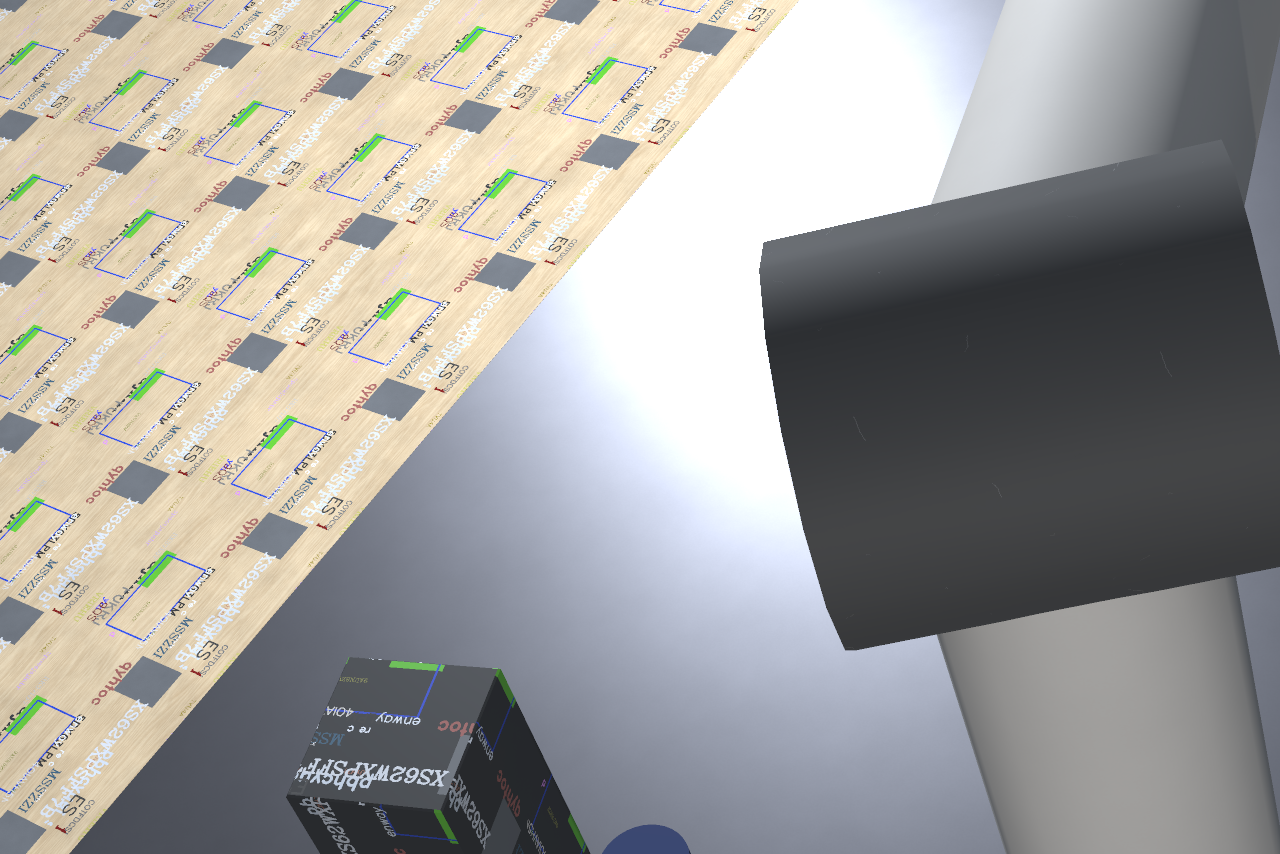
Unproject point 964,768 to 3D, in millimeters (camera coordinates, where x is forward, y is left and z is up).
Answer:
(1232, -146, -154)

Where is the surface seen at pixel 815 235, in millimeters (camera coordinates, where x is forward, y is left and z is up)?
(661, -42, 46)

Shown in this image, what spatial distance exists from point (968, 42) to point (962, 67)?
0.022 meters

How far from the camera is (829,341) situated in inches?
24.63

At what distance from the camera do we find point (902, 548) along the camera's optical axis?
626 millimetres

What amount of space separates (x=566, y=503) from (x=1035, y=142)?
2.467ft

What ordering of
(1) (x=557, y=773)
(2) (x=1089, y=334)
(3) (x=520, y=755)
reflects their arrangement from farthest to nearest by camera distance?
(1) (x=557, y=773)
(3) (x=520, y=755)
(2) (x=1089, y=334)

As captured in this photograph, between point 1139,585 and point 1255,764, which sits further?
point 1255,764

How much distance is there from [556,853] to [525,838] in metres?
0.032

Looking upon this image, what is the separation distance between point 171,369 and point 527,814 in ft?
6.051

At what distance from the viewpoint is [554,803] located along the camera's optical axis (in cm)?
111.3

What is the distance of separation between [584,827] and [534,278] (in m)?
1.582

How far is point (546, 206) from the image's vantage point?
2.885 meters

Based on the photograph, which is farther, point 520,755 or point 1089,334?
point 520,755

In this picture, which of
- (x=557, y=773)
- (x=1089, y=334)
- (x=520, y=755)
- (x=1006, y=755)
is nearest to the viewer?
(x=1089, y=334)

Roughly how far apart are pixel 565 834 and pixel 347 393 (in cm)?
167.4

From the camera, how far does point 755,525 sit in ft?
4.491

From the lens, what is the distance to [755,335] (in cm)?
146.4

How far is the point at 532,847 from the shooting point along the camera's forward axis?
1.095 meters

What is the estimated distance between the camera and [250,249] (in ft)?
9.747

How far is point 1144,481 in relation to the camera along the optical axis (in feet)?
2.015

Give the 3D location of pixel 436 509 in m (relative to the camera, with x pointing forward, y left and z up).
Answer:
(1.438, 0.107, -0.043)

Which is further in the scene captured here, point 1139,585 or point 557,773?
point 557,773
